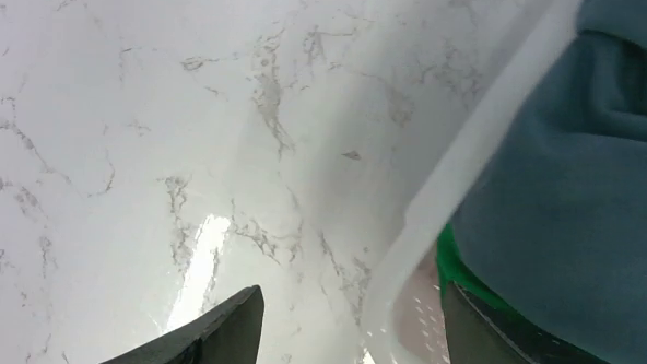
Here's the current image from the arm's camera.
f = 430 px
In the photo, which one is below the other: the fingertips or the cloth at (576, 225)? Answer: the fingertips
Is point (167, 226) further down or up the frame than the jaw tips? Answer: up
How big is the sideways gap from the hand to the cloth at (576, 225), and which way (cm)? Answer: right by 8.0 centimeters
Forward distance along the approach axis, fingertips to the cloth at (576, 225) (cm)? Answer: 2.0 centimeters
